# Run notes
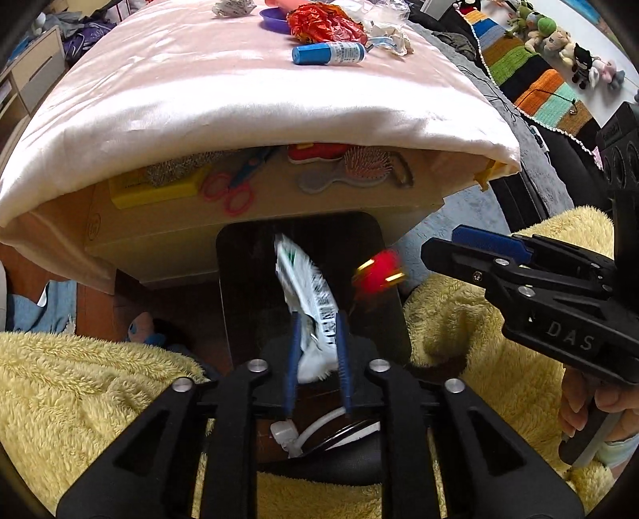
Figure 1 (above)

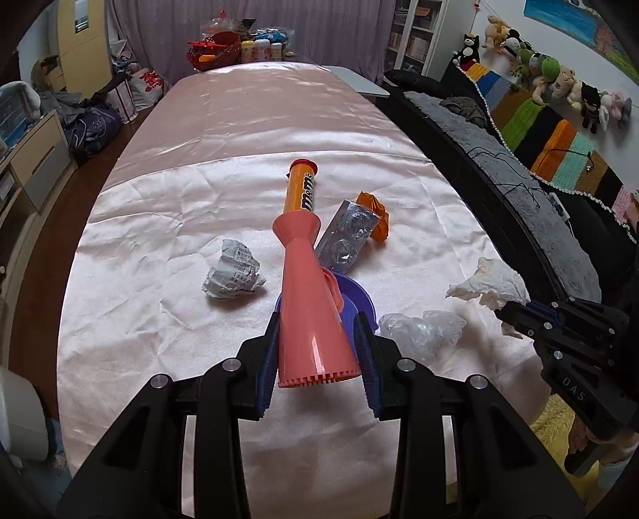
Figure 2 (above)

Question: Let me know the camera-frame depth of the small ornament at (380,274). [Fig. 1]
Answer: It's about 203 millimetres away.

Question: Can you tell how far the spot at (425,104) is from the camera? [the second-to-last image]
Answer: I'd say 155 millimetres.

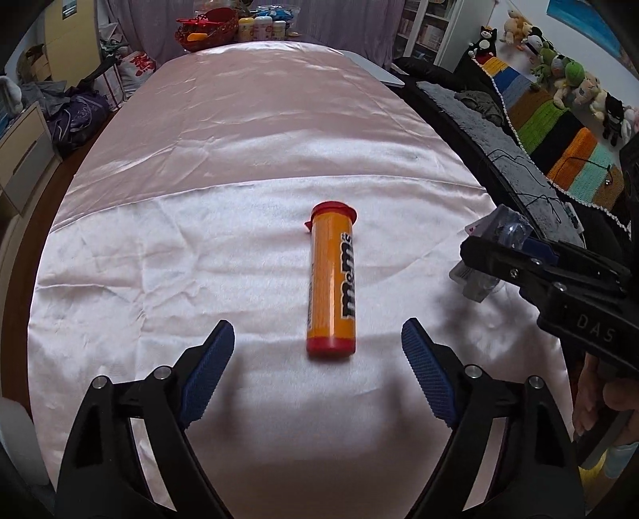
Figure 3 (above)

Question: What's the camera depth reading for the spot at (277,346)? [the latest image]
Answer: The depth is 139 millimetres.

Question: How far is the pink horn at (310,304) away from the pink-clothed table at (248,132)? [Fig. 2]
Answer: I'd say 346 millimetres.

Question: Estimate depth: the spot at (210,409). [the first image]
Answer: The spot at (210,409) sits about 61 millimetres away.

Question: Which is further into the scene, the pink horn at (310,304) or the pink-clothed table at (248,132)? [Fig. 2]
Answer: The farther one is the pink-clothed table.

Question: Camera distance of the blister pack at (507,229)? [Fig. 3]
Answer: About 116 millimetres.

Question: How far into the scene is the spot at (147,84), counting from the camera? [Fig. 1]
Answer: I'd say 101 millimetres.

